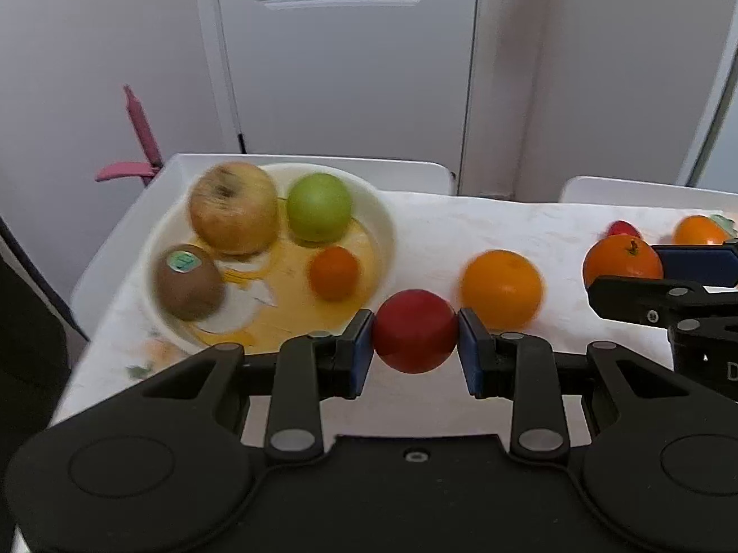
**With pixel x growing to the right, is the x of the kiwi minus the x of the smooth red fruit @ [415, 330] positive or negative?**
Negative

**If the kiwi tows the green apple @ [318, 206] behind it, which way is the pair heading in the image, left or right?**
Left

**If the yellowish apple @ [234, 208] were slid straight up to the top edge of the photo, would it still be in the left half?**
Yes

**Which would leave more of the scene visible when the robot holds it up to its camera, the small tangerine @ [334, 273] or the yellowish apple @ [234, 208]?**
The small tangerine

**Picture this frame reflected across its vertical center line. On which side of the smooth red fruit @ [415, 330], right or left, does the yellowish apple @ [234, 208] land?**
Right

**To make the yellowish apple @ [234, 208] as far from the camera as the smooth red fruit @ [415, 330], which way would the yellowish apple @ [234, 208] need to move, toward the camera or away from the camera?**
Toward the camera

